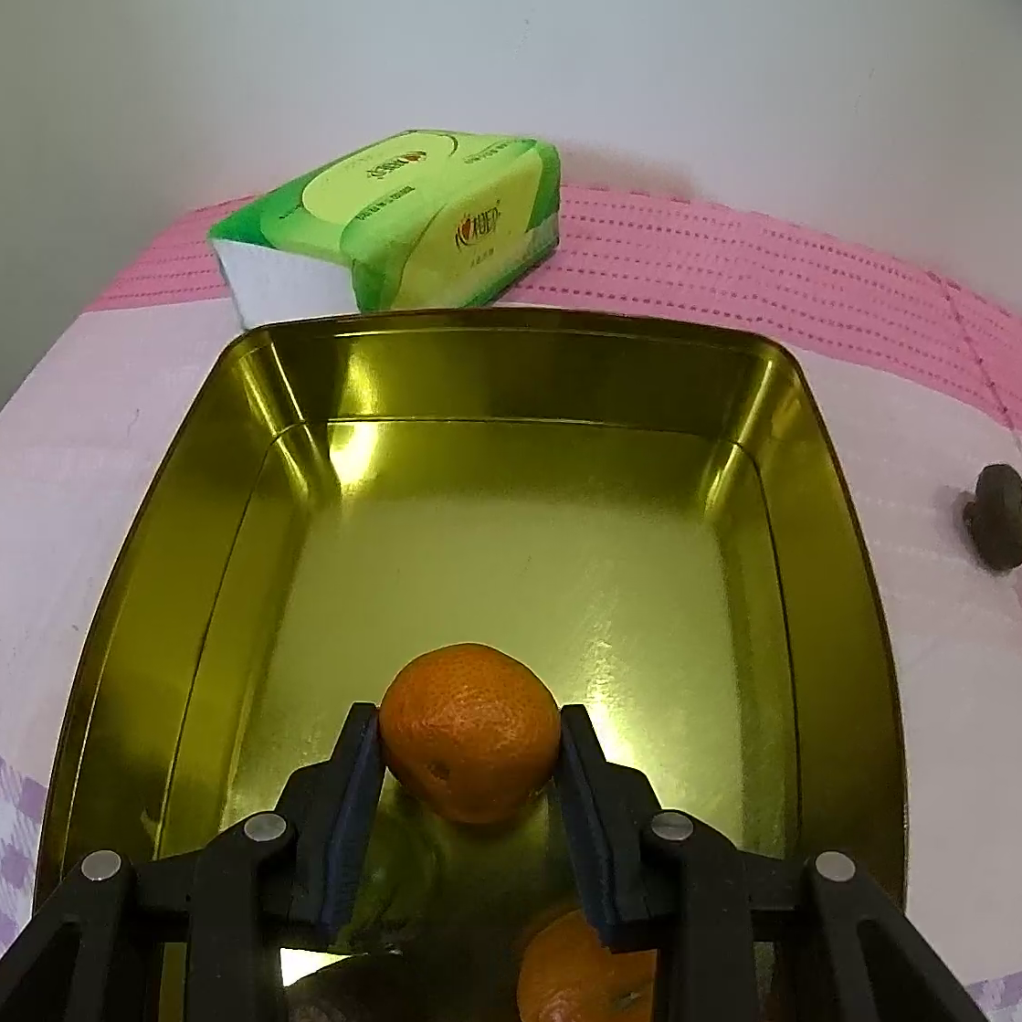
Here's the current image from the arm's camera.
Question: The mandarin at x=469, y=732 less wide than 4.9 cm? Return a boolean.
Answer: true

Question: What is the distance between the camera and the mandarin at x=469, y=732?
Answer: About 101 mm from the camera.

